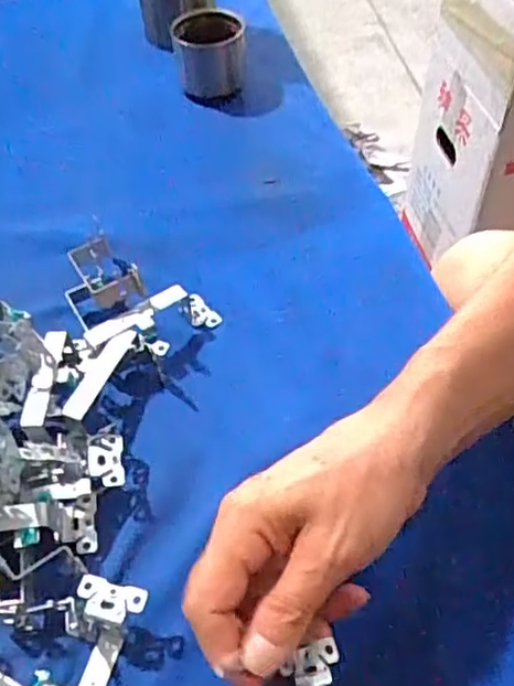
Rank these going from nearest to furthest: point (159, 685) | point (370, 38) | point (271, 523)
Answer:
1. point (271, 523)
2. point (159, 685)
3. point (370, 38)

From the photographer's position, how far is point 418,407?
0.30 m

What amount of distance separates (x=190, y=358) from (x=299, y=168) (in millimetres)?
205

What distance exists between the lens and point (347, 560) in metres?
0.27

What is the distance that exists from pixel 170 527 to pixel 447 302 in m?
0.25

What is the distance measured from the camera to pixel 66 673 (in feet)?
1.01

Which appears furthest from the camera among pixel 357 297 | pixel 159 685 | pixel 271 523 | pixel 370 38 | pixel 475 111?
pixel 370 38

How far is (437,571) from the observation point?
1.473ft

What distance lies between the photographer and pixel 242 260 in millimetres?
493

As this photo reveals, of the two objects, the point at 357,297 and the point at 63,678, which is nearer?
the point at 63,678

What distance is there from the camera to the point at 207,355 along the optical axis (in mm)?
439

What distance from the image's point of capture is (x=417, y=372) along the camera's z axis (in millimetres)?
317

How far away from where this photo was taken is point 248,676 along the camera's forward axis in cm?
26.6

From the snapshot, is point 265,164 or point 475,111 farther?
point 475,111

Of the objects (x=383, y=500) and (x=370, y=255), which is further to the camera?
(x=370, y=255)

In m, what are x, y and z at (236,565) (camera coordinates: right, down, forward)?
(-0.009, 0.095, 0.273)

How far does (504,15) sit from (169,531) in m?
0.83

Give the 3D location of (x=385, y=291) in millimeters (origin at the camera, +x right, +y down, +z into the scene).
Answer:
(91, -34, 477)

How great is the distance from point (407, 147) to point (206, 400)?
1.43 m

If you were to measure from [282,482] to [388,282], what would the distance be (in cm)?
24.0

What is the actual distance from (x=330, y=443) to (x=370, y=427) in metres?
0.02

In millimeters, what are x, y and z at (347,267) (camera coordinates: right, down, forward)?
(66, -53, 491)

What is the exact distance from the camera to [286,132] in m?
0.58
